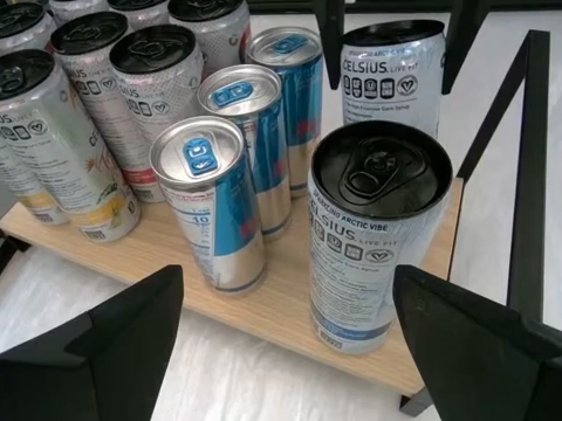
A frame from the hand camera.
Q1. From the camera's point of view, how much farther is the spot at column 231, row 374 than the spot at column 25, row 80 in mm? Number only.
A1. 80

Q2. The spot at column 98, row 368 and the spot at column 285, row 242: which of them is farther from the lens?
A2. spot at column 285, row 242

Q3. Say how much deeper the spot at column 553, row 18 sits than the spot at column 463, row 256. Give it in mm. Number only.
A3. 232

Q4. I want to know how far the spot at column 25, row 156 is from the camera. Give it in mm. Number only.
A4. 241

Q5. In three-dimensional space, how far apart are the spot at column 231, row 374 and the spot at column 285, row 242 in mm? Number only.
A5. 115

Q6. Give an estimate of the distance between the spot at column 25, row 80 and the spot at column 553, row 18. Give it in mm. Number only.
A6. 692

